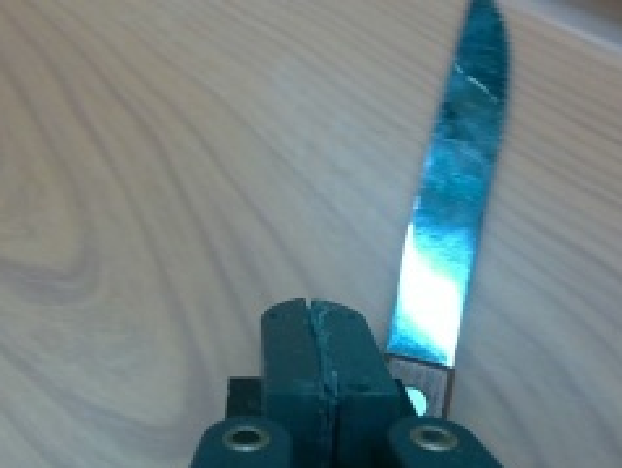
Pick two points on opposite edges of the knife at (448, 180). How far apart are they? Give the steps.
True size ~ 1.5 cm
Edges: (421, 174), (490, 189)
Size in the image = sqrt((490 - 421)**2 + (189 - 174)**2) = 71 px
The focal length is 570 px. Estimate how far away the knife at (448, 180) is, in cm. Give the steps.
Depth = focal length * true size / size in the image = 570 * 1.5 / 71 = 12.0 cm
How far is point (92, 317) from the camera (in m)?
0.128
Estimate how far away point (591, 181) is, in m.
0.123
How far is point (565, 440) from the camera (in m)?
0.102
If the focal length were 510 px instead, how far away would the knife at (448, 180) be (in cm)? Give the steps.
Depth = focal length * true size / size in the image = 510 * 1.5 / 71 = 10.8 cm
